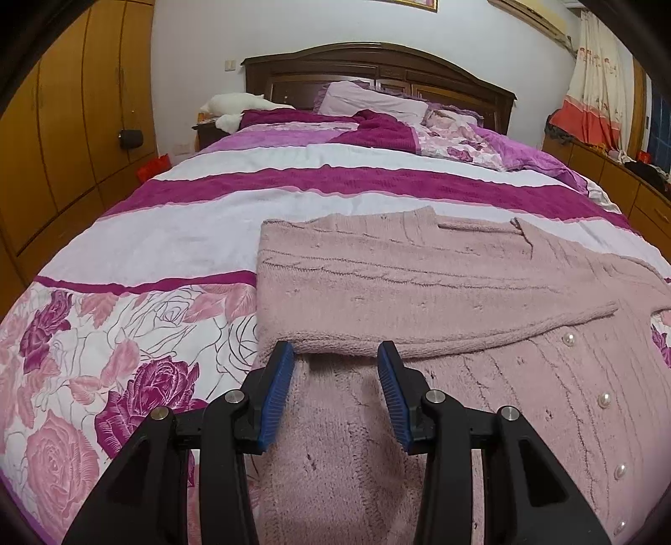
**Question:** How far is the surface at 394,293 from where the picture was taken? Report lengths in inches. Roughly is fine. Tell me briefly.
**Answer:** Approximately 8 in.

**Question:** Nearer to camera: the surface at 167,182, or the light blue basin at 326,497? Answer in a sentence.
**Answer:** I can't find the light blue basin in this picture.

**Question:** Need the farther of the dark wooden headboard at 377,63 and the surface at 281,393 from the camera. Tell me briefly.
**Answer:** the dark wooden headboard at 377,63

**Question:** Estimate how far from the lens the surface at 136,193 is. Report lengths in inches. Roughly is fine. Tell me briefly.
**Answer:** Depth: 17 in.

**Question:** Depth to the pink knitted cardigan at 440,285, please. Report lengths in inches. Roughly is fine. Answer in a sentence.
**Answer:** It's roughly 8 in from the lens.

